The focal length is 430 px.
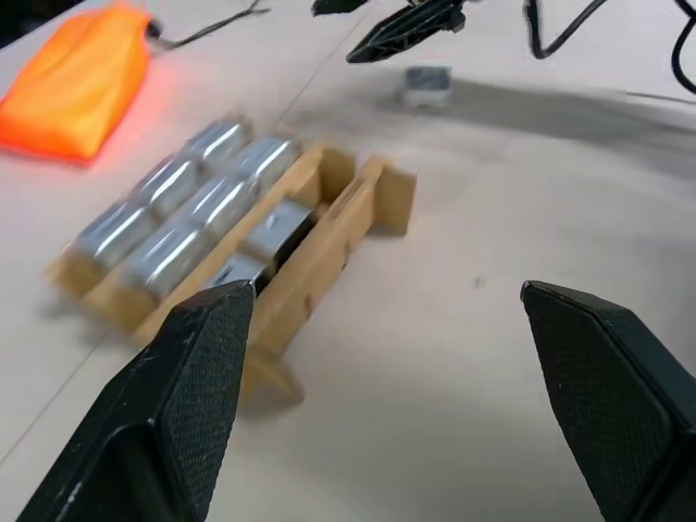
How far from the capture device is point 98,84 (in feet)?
1.249

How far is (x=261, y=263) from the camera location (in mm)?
233

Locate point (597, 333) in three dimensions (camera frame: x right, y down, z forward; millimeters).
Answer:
(42, 12, 72)

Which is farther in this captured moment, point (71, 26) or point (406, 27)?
point (71, 26)

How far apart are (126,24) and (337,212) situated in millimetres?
339

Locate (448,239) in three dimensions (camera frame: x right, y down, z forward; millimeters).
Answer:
(69, -16, 294)

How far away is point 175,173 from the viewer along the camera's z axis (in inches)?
10.98

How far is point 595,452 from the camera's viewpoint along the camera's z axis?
0.235 feet

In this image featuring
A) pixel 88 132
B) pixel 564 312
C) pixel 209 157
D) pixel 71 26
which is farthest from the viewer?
pixel 71 26

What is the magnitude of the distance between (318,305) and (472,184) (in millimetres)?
153

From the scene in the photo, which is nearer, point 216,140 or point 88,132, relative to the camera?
point 216,140

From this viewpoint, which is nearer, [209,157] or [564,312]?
[564,312]

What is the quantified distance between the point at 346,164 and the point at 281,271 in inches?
3.80

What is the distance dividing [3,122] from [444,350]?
411 millimetres

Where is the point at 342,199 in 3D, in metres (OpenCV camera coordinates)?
(-0.004, -0.040, 0.271)

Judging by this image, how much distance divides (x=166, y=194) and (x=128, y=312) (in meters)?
0.079

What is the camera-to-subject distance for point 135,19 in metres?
0.429

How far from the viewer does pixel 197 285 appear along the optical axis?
0.750 ft

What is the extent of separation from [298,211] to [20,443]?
19.5 centimetres

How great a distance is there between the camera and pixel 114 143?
381mm

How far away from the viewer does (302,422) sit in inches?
8.80

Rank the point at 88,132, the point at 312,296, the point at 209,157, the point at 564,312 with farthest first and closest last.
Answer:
the point at 88,132 > the point at 209,157 > the point at 312,296 > the point at 564,312

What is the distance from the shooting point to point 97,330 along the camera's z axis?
26.5cm
